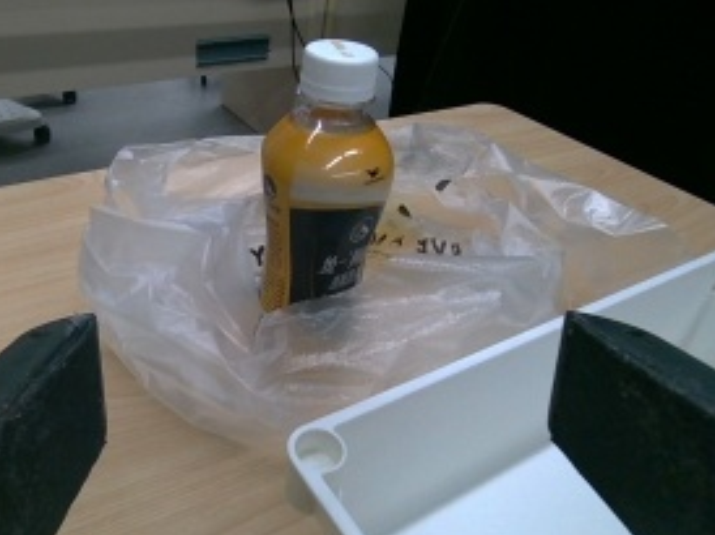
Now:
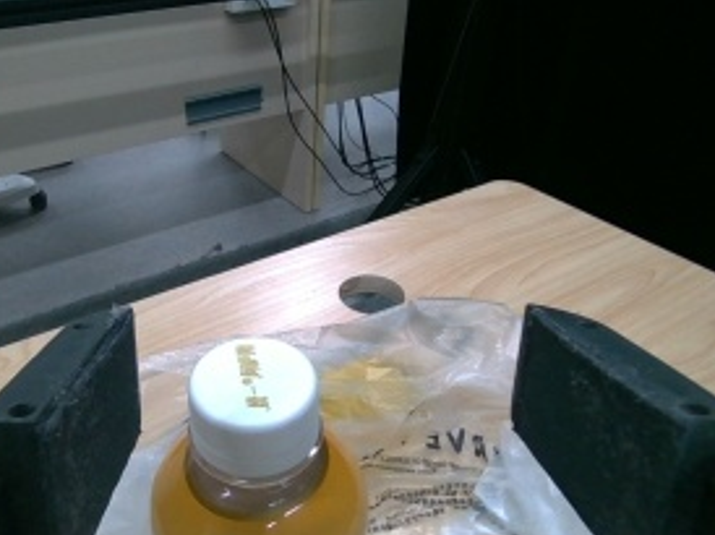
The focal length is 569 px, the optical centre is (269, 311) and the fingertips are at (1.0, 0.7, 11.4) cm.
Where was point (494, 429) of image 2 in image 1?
[467, 238]
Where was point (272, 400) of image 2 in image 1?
[352, 55]
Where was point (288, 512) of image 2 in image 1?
[352, 138]
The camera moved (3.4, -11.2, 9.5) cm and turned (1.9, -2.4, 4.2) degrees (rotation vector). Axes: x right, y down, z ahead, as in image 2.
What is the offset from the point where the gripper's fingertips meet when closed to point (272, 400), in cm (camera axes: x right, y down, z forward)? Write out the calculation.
In image 1: (352, 55)
Lens distortion: small
With the camera's turn undone = (352, 55) rotated by (-1.9, 2.4, -4.2) degrees = (357, 70)
Shift in y = 70 - 400 = -330 px
Pixels from centre = 70 - 311 = -241 px
Depth = (focal length × move down - pixels from centre × move ahead) / shift = (569 × (-11.2) - (-241) × 9.5) / (-330) = (-6372.8 - (-2289.5)) / (-330) = -4083.3 / (-330) = 12.4 cm
Right of the camera = (x - centre x) × depth / focal length = (272 - 269) × 12.4 / 569 = 0.1 cm
Down from the camera = (y - centre y) × depth / focal length = (400 - 311) × 12.4 / 569 = 1.9 cm
From the fingertips = (right, down, depth) - fingertips = (0.1, 1.9, 12.4) - (1.0, 0.7, 11.4) = (-0.9, 1.2, 1.0) cm
Between the fingers? maybe
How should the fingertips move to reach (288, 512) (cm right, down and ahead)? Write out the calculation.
In image 1: (352, 138)
Lens distortion: small
With the camera's turn undone = (352, 138) rotated by (-1.9, 2.4, -4.2) degrees = (363, 151)
Shift in y = 151 - 512 = -361 px
Pixels from centre = 151 - 311 = -160 px
Depth = (focal length × move down - pixels from centre × move ahead) / shift = (569 × (-11.2) - (-160) × 9.5) / (-361) = (-6372.8 - (-1520)) / (-361) = -4852.8 / (-361) = 13.4 cm
Right of the camera = (x - centre x) × depth / focal length = (288 - 269) × 13.4 / 569 = 0.4 cm
Down from the camera = (y - centre y) × depth / focal length = (512 - 311) × 13.4 / 569 = 4.7 cm
From the fingertips = (right, down, depth) - fingertips = (0.4, 4.7, 13.4) - (1.0, 0.7, 11.4) = (-0.6, 4.0, 2.0) cm
Between the fingers? no
